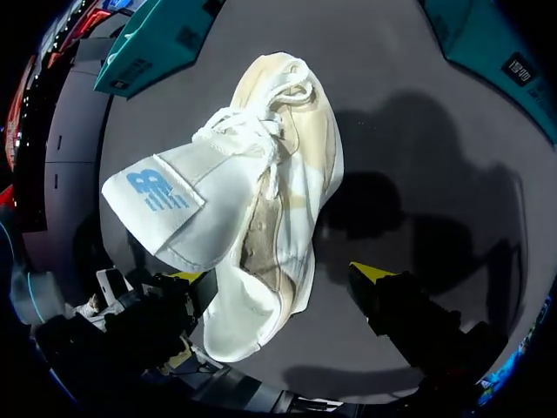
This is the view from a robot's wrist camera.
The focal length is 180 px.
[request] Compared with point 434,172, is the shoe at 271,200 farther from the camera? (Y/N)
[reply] N
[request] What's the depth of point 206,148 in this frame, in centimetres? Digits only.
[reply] 8.9
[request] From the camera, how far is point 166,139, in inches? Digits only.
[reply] 10.7
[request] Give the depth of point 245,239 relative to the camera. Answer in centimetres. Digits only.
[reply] 9.1
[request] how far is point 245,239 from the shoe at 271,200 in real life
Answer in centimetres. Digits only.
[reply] 2.5
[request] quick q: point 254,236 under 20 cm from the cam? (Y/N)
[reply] Y
